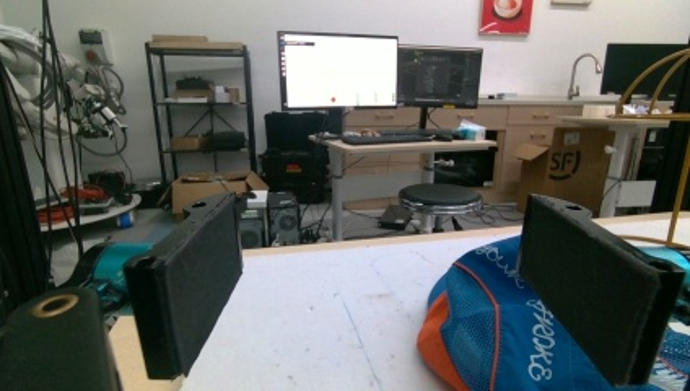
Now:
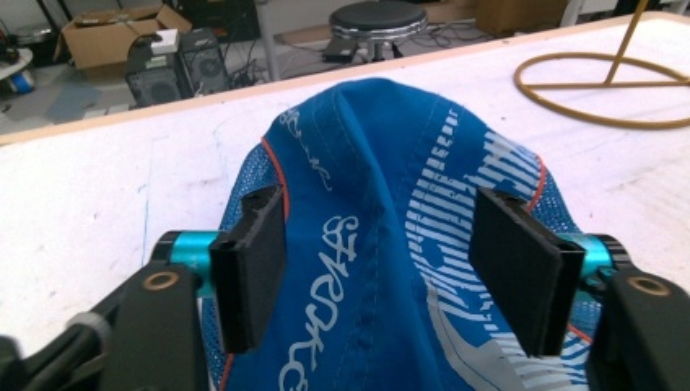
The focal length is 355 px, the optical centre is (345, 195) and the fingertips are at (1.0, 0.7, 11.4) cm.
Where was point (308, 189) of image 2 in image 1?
[503, 289]
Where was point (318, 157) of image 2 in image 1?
[515, 273]
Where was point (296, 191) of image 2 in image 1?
[495, 290]
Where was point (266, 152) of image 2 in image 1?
[462, 269]
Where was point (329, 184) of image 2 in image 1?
[521, 285]
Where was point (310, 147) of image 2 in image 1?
[508, 265]
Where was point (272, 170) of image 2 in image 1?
[471, 279]
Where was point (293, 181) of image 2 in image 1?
[491, 285]
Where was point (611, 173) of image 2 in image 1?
out of view
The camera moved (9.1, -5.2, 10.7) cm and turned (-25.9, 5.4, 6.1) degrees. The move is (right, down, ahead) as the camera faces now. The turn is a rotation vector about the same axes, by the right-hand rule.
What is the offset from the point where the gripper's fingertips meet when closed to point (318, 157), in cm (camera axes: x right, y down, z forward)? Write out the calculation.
Same point in image 1: (515, 273)
Lens distortion: small
Without the rotation = (515, 273) rotated by (25.9, -5.4, -6.1) degrees = (476, 93)
Disparity in x = 476 - 318 = 158 px
Pixels from centre = 476 - 345 = 131 px
Depth = (focal length * move right - pixels from centre * move ahead) / disparity = (355 * 9.1 - 131 * 10.7) / 158 = (3230.5 - 1401.7) / 158 = 1828.8 / 158 = 11.6 cm
Right of the camera = (x - centre x) * depth / focal length = (318 - 345) * 11.6 / 355 = -0.9 cm
Down from the camera = (y - centre y) * depth / focal length = (157 - 195) * 11.6 / 355 = -1.2 cm
Offset = (right, down, depth) - fingertips = (-0.9, -1.2, 11.6) - (1.0, 0.7, 11.4) = (-1.9, -1.9, 0.2) cm
Would the fingertips close on that exact spot? no
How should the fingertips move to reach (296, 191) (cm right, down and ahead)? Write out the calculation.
Same point in image 1: (495, 290)
Lens distortion: small
Without the rotation = (495, 290) rotated by (25.9, -5.4, -6.1) degrees = (456, 112)
Disparity in x = 456 - 296 = 160 px
Pixels from centre = 456 - 345 = 111 px
Depth = (focal length * move right - pixels from centre * move ahead) / disparity = (355 * 9.1 - 111 * 10.7) / 160 = (3230.5 - 1187.7) / 160 = 2042.8 / 160 = 12.8 cm
Right of the camera = (x - centre x) * depth / focal length = (296 - 345) * 12.8 / 355 = -1.8 cm
Down from the camera = (y - centre y) * depth / focal length = (191 - 195) * 12.8 / 355 = -0.1 cm
Offset = (right, down, depth) - fingertips = (-1.8, -0.1, 12.8) - (1.0, 0.7, 11.4) = (-2.8, -0.8, 1.4) cm
Would the fingertips close on that exact spot? no
